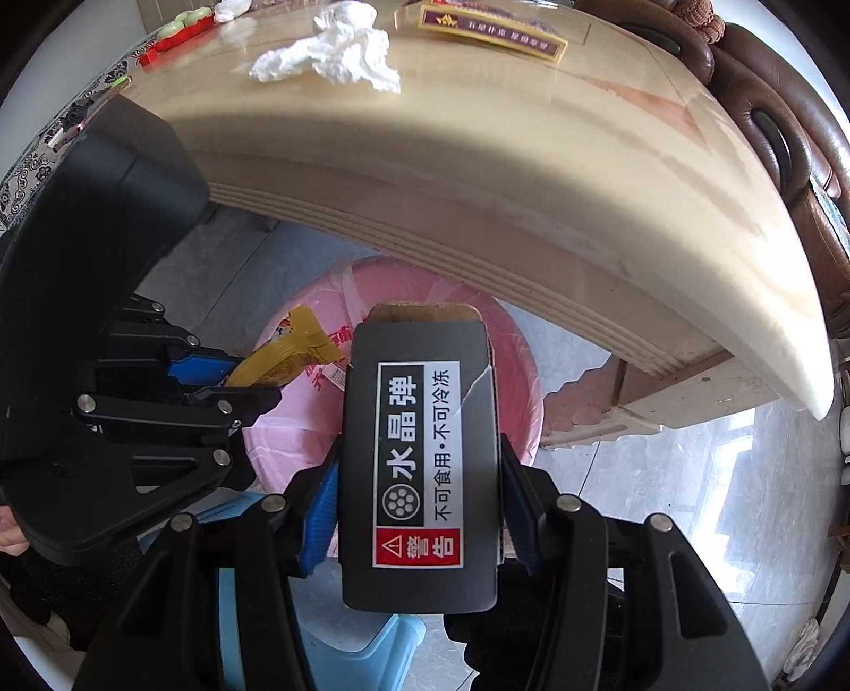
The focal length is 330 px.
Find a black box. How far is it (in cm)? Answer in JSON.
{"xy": [420, 507], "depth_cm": 9.2}
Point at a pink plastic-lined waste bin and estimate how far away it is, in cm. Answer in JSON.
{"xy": [293, 437], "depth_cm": 31.4}
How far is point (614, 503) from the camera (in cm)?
47.5
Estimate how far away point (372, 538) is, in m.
0.088
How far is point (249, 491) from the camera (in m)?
0.430
